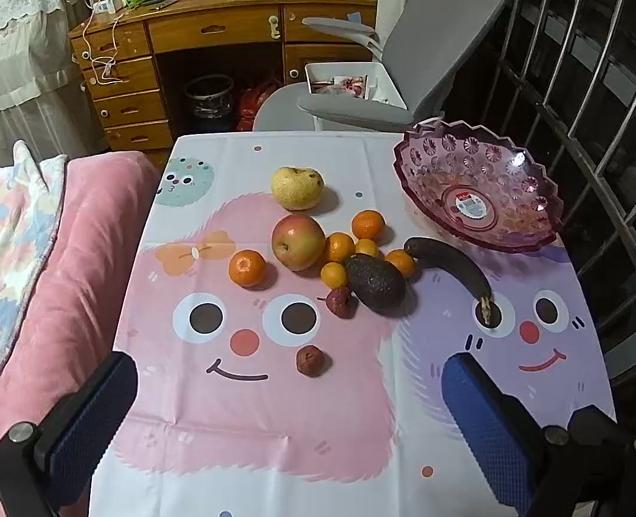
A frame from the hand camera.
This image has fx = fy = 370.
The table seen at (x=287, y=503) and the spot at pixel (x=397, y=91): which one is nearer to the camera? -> table seen at (x=287, y=503)
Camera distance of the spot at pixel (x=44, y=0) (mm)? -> 866
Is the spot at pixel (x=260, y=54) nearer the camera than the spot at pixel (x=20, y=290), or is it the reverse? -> spot at pixel (x=20, y=290)
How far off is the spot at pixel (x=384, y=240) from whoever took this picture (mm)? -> 510
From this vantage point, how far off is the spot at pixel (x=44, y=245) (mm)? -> 636
